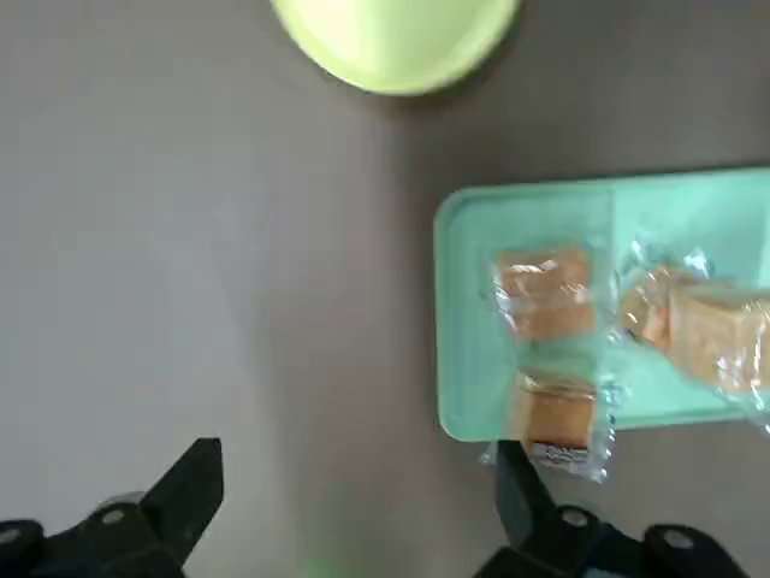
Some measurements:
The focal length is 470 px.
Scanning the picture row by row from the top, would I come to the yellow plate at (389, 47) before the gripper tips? Yes.
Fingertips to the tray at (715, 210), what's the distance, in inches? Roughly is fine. Close to 17in.
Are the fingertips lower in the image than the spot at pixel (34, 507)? No.
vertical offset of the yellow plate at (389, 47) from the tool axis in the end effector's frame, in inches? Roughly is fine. Move 8in up.
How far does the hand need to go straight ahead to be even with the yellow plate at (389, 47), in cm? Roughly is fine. The yellow plate at (389, 47) is 23cm ahead.
